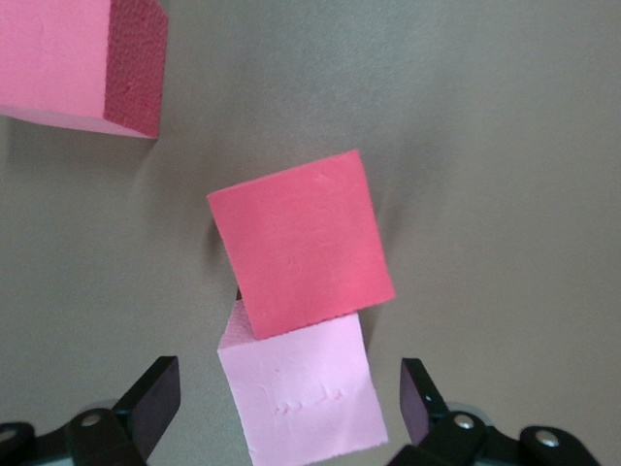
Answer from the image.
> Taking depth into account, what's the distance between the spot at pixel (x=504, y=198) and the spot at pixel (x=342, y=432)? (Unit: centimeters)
15.1
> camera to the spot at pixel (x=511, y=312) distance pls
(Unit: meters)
0.224
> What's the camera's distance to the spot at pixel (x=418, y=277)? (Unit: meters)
0.216
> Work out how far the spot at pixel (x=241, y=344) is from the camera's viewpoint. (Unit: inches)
6.0
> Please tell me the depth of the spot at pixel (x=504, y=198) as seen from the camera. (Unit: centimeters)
21.1
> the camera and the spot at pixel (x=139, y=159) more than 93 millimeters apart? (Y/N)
Y
